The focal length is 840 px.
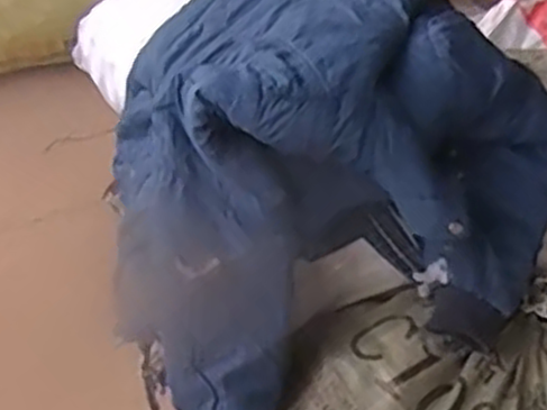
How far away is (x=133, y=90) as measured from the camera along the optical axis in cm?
113.1

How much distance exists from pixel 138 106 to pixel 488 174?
45.1 centimetres

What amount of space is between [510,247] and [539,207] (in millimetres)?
65

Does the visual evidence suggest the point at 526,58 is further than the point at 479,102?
Yes

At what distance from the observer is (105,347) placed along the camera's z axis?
61.51 inches

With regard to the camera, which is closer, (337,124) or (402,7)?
(337,124)

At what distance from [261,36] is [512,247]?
38.3 cm

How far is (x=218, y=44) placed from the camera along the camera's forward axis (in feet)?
3.348

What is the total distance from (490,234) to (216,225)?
1.040 ft

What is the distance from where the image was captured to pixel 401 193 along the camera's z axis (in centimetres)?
88.6

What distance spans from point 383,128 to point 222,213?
0.205 m

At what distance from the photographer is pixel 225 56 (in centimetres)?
96.2

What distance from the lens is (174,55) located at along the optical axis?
3.385 feet

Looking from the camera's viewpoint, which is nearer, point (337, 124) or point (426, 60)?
point (337, 124)

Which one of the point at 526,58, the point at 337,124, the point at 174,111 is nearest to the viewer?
the point at 337,124

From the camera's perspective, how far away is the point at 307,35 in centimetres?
92.9

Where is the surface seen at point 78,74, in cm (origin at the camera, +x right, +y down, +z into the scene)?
(-47.7, -31.8, 206.0)

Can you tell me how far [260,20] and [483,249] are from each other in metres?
0.375

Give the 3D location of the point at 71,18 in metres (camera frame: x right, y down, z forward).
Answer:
(-0.485, -0.447, 2.029)

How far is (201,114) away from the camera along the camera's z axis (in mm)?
870

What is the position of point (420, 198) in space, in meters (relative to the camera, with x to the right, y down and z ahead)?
(0.153, -0.007, 0.883)

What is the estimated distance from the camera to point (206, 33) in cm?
104.9

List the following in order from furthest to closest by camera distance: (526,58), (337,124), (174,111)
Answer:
1. (526,58)
2. (174,111)
3. (337,124)
